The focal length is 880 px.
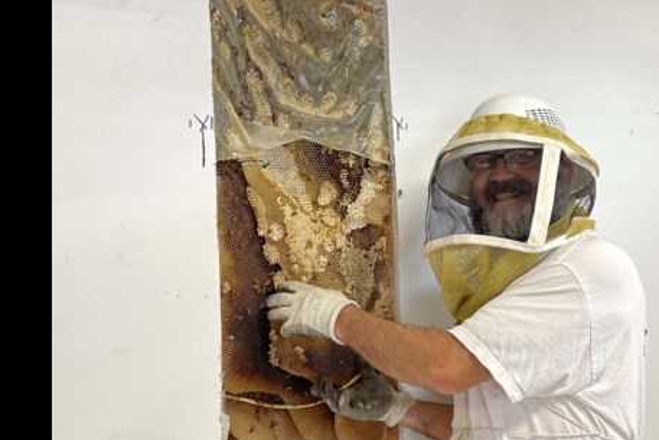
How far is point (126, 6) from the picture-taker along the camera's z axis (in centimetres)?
164

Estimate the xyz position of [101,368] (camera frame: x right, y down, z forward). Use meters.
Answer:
(-0.40, 0.26, 1.59)

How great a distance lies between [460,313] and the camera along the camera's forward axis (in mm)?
1776

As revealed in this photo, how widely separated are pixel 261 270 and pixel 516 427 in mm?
580

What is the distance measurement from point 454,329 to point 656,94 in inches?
42.3

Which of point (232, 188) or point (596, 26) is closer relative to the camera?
point (232, 188)

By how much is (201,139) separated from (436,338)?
58 centimetres

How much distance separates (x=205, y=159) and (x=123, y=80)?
0.67 ft

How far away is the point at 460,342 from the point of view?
1533 millimetres

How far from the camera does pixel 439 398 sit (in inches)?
75.4

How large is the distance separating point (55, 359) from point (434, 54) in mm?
1016

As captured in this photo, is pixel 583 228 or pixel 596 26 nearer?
pixel 583 228

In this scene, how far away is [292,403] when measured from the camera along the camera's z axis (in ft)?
5.83

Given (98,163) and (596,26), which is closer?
(98,163)

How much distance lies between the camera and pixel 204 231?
1.69 meters

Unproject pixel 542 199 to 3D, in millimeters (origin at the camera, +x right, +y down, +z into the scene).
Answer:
(398, -38, 1614)

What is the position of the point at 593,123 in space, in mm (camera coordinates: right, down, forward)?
(660, -242, 2157)

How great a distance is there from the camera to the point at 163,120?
1.66m

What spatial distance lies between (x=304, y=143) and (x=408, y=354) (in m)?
0.51

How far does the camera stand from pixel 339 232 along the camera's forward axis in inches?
72.5

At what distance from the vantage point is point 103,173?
1609mm
